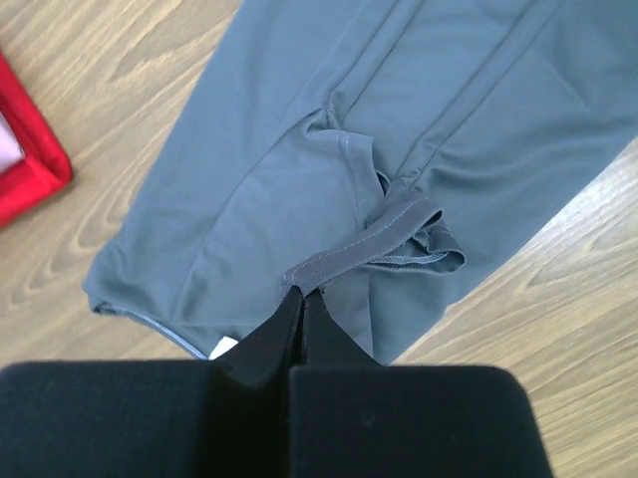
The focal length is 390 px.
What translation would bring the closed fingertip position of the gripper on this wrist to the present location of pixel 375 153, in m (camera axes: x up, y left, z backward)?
(0.078, -0.042, -0.109)

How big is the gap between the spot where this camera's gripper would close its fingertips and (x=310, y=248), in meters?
0.125

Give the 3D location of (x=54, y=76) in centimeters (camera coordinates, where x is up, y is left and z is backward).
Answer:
(12.2, 19.5, -28.2)

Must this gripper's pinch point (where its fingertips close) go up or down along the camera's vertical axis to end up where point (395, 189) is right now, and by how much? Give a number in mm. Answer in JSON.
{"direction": "up", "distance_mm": 54}

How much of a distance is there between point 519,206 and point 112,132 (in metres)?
0.290

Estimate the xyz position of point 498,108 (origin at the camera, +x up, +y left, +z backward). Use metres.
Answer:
(0.085, -0.111, -0.244)

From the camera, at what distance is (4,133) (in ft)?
0.860

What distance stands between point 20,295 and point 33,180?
109mm

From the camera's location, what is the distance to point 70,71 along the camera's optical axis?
280mm

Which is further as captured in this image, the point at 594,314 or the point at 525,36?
the point at 594,314

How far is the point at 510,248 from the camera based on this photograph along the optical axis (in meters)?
0.259

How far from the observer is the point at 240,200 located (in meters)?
0.273

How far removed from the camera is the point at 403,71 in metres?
0.248

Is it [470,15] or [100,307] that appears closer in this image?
[470,15]

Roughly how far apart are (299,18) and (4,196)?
0.243m

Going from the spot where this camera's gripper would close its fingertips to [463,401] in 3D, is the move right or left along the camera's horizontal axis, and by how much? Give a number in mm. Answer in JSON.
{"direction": "right", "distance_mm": 18}

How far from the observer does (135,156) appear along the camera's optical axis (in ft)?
0.936

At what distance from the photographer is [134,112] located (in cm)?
27.9

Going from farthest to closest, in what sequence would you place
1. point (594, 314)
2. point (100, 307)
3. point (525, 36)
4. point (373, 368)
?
point (100, 307)
point (594, 314)
point (525, 36)
point (373, 368)

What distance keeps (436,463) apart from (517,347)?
284 mm

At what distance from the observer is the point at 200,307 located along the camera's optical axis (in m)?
0.286

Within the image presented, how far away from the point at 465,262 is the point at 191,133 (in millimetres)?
202

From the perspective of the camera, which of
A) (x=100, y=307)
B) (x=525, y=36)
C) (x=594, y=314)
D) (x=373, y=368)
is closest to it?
(x=373, y=368)

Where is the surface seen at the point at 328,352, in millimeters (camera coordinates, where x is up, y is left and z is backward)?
(-23, -1, -83)

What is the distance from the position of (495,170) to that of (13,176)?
0.333 metres

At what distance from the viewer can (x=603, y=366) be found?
10.58 inches
